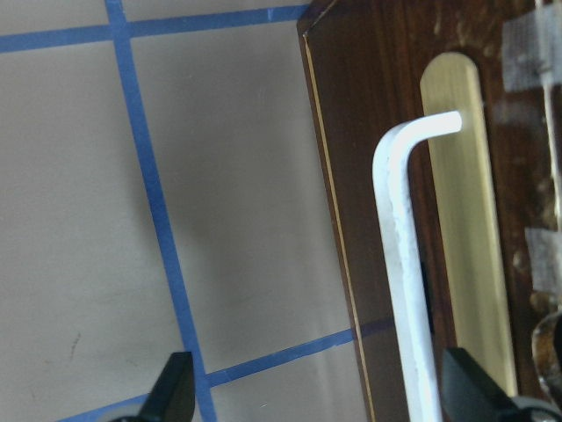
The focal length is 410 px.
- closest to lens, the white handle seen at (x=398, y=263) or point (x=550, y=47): point (x=550, y=47)
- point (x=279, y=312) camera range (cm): 29.9
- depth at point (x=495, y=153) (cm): 13.9
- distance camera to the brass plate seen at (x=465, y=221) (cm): 15.6
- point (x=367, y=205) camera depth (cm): 24.6
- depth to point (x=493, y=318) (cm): 15.2
